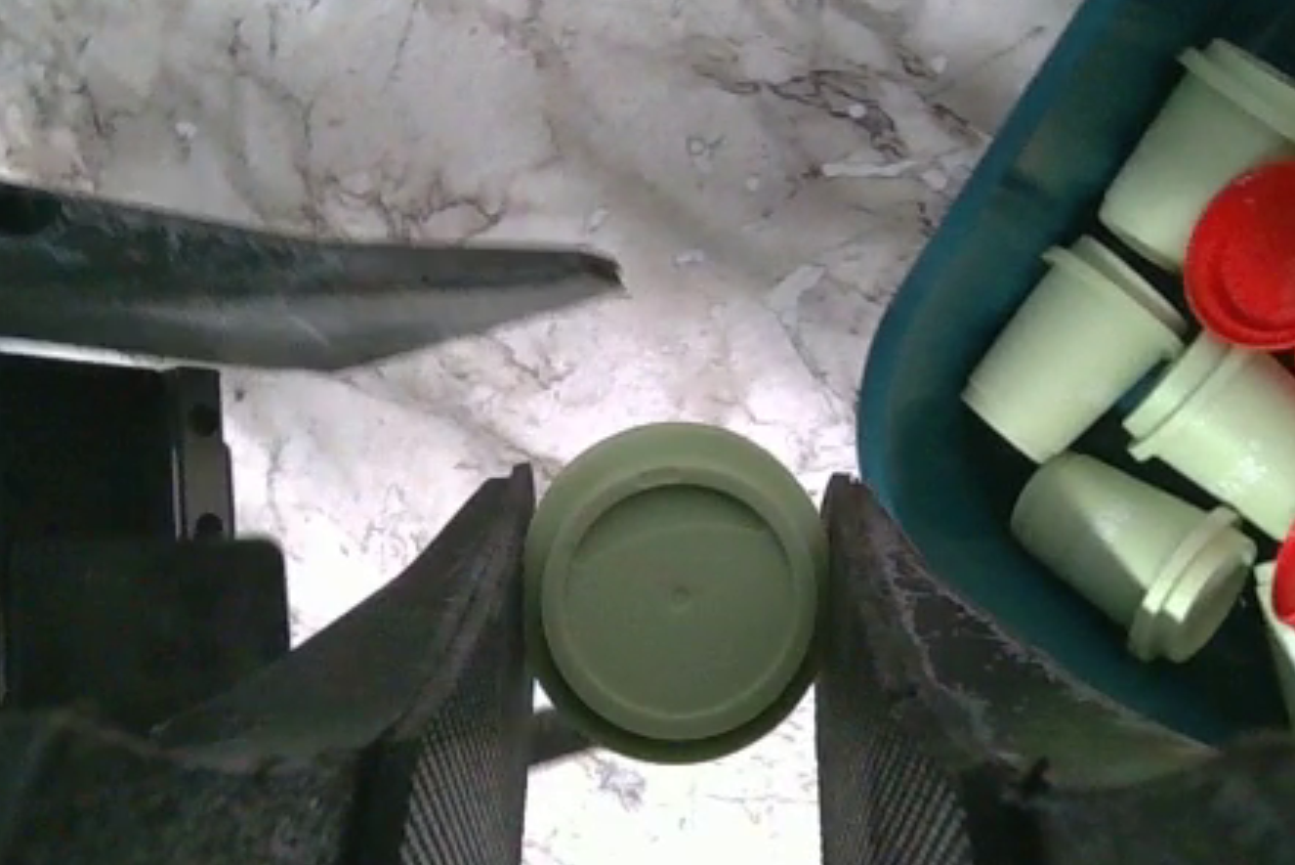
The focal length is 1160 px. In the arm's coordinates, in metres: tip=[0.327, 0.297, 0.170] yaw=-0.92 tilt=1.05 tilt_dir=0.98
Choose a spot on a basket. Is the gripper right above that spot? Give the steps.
Basket: pixel (1000, 250)
Spot straight below the gripper: (916, 497)
Offset right in the image ≈ 0.019 m
Offset up in the image ≈ 0.050 m
Image right, in the arm's axes = (cos(yaw), sin(yaw)) = (cos(-0.92), sin(-0.92)) = (0.606, -0.796)
Image up, in the arm's axes = (-sin(yaw), cos(yaw)) = (0.796, 0.606)
Move = offset right × image right + offset up × image up = 0.019 × (0.606, -0.796) + 0.050 × (0.796, 0.606) = (0.051, 0.015) m
Goal = tip + move = (0.327, 0.297) + (0.051, 0.015) = (0.378, 0.312) m
Distance to move = √(0.051² + 0.015²) = 0.053 m
Lined up (within 0.02 m)? 0.053 ≥ 0.02, so no
